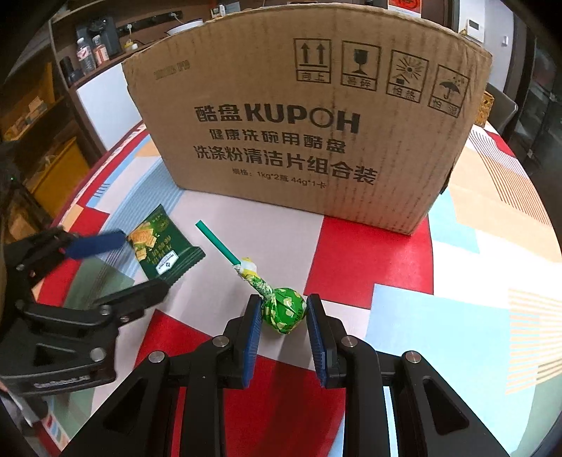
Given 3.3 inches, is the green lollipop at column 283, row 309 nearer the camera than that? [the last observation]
no
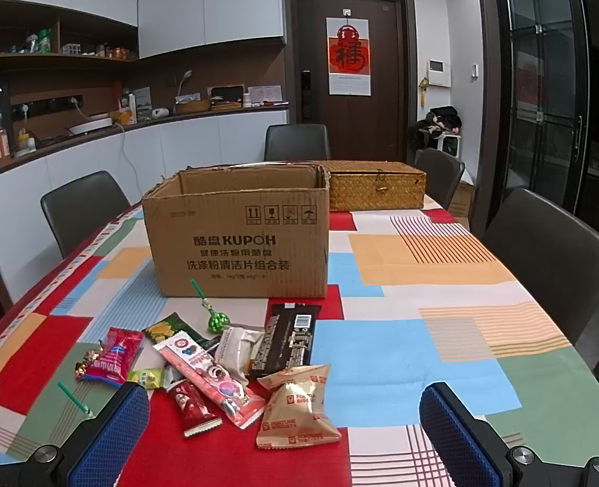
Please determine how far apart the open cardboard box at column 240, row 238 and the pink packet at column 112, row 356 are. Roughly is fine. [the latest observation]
8 inches
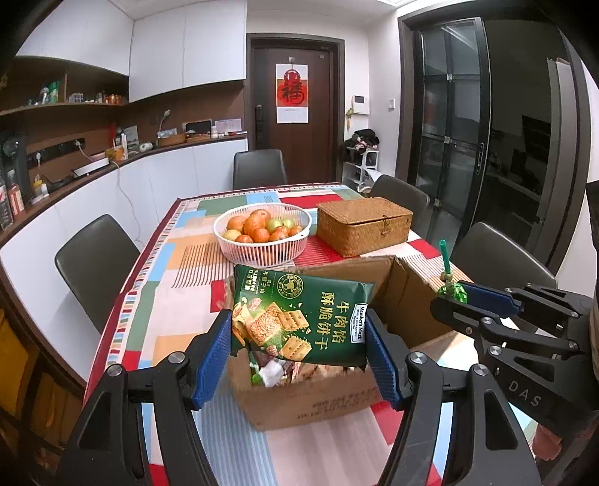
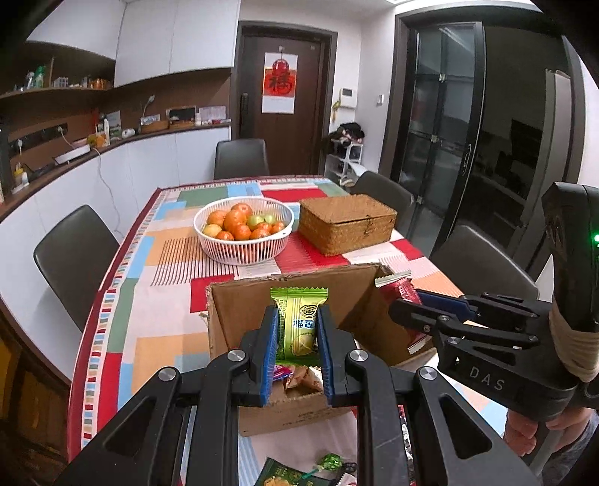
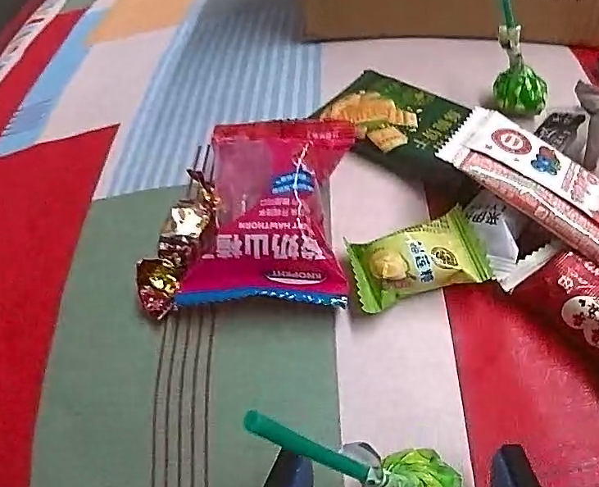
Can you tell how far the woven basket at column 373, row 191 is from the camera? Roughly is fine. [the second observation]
30 inches
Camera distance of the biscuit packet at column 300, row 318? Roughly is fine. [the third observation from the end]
4 inches
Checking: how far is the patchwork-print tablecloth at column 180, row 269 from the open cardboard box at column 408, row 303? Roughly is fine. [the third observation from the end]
20 inches
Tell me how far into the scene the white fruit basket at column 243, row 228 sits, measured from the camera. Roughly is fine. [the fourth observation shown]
20 inches
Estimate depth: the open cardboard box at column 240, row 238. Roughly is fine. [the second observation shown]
15 inches
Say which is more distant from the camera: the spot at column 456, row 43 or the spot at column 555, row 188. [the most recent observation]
the spot at column 456, row 43
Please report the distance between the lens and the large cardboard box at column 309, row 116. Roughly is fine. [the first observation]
4 inches
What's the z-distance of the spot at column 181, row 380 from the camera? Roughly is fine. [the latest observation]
6 inches
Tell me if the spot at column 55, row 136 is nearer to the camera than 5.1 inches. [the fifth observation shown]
no
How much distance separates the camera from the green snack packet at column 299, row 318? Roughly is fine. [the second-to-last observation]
4 inches
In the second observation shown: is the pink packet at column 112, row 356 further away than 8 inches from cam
yes
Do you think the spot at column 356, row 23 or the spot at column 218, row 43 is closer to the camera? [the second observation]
the spot at column 218, row 43
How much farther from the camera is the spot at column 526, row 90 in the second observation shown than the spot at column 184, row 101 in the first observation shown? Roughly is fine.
50 inches
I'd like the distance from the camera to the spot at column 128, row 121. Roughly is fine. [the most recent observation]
10 inches
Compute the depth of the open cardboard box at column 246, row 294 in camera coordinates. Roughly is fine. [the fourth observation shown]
10 inches
